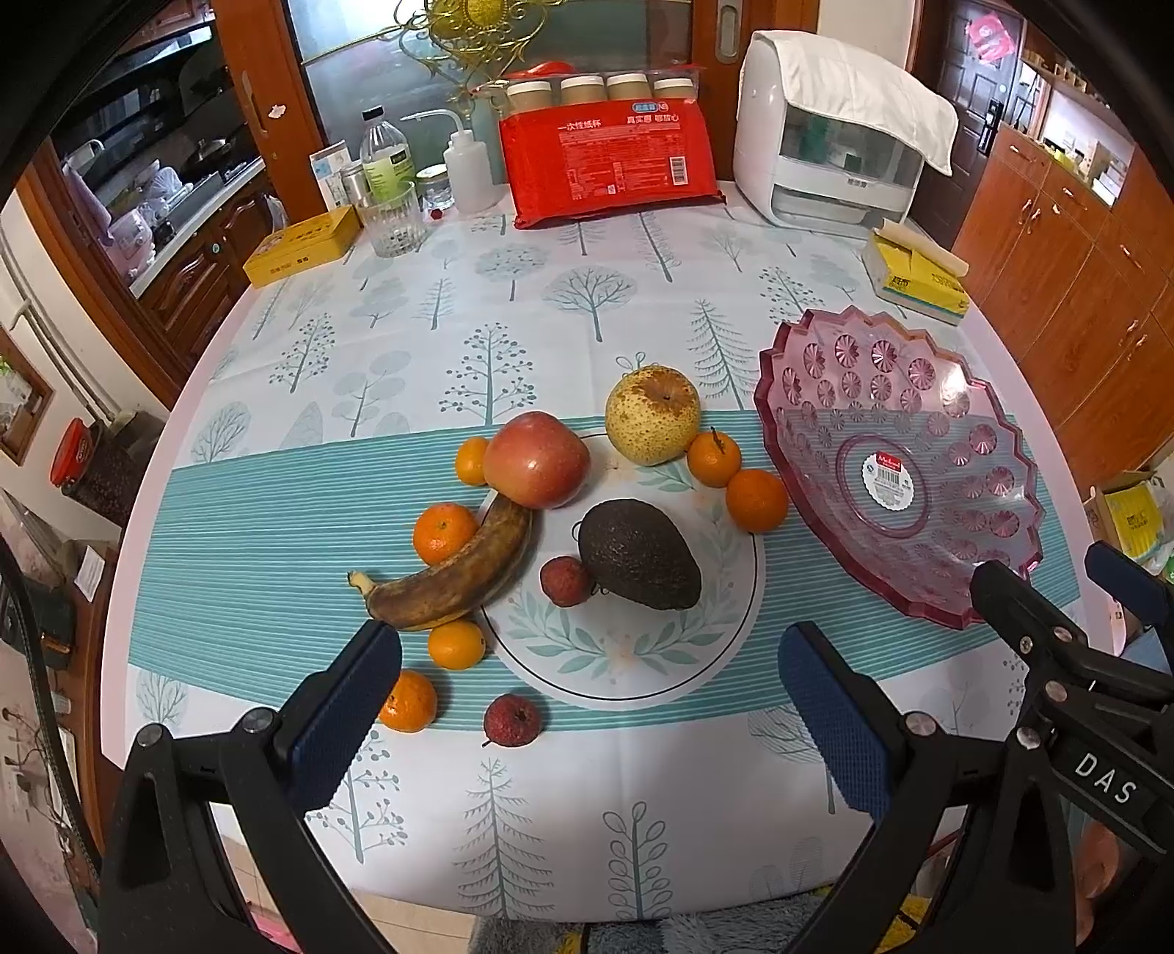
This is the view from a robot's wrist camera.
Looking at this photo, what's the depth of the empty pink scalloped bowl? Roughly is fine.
roughly 12 in
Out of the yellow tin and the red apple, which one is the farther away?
the yellow tin
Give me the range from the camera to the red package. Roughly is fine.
roughly 18 in
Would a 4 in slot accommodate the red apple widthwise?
yes
